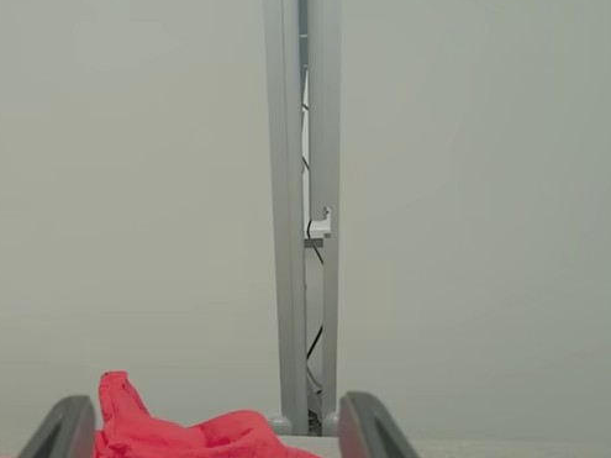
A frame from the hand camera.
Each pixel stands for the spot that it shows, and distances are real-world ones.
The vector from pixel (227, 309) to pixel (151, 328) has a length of 10 centimeters.
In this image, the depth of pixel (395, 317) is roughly 74 centimeters.
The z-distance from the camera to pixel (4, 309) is 73 centimeters.
